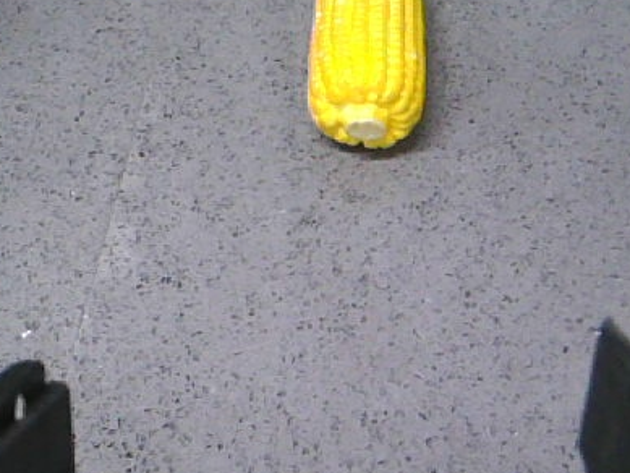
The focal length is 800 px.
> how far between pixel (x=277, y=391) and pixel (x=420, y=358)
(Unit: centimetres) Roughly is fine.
6 cm.
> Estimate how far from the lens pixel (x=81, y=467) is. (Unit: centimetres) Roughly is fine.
29 cm.
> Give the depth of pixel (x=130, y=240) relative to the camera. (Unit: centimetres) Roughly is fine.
33 cm.
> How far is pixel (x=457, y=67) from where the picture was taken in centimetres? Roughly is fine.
39 cm.
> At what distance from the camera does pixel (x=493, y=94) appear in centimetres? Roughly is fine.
38 cm.
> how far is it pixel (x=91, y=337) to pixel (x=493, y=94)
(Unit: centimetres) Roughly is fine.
21 cm.
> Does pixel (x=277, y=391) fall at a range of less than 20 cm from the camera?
No.
